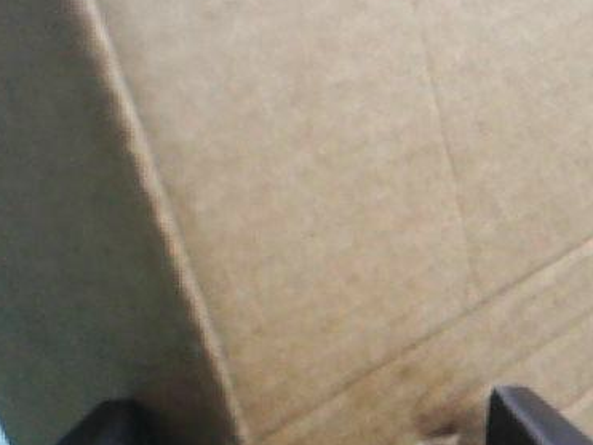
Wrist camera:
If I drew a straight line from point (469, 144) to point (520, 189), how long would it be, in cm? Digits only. 1.4
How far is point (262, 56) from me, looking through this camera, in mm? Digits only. 100
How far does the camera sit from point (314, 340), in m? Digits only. 0.105
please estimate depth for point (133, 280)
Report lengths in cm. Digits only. 10.2
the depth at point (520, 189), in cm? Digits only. 12.9
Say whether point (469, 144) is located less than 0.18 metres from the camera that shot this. Yes
